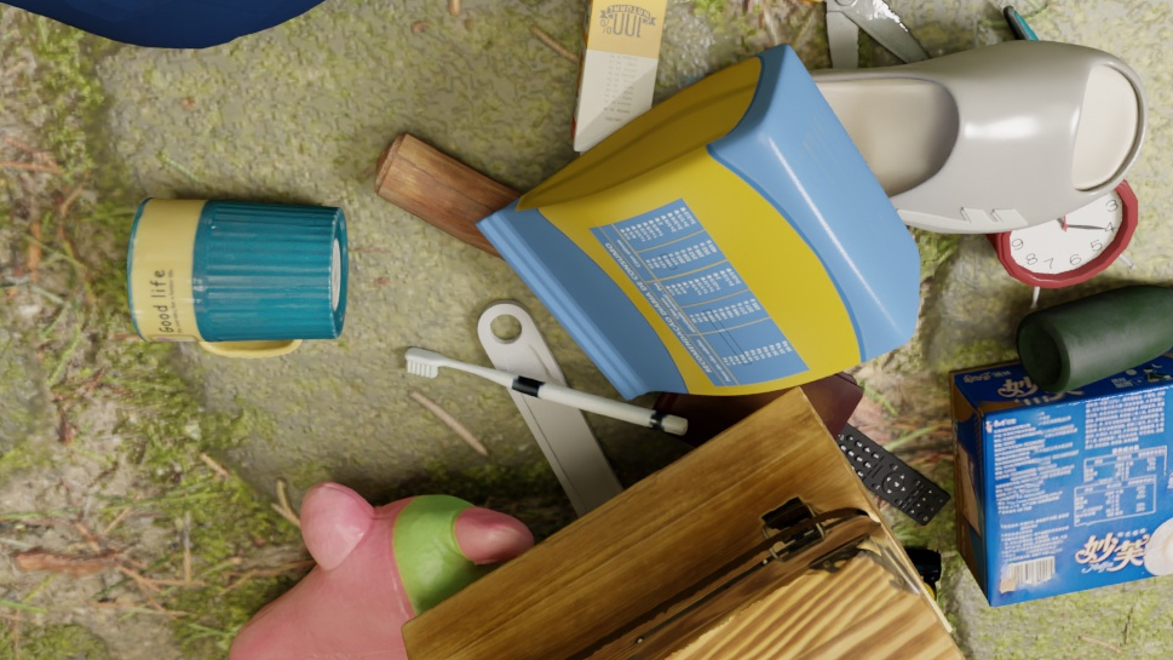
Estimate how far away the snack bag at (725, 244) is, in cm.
61.9
